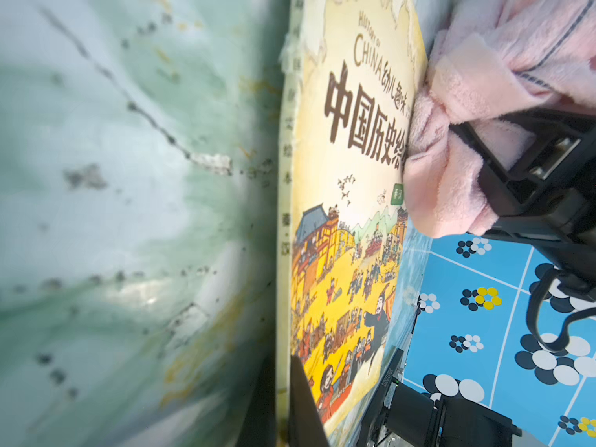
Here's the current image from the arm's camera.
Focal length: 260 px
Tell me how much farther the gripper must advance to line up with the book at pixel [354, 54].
0.04 metres
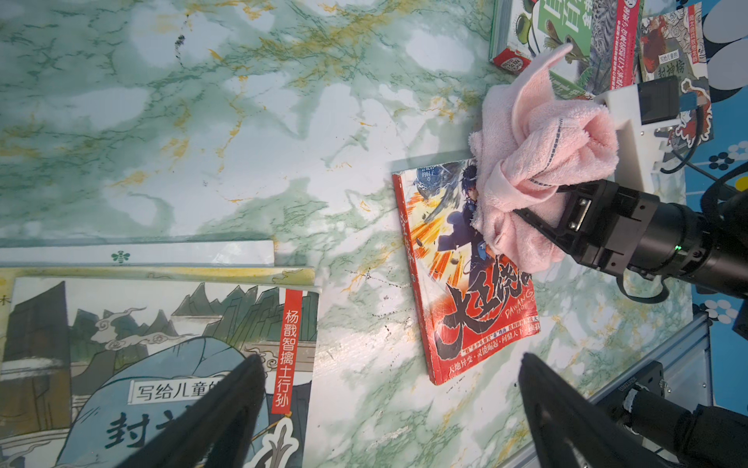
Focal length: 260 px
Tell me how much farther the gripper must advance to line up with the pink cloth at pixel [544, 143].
0.15 metres
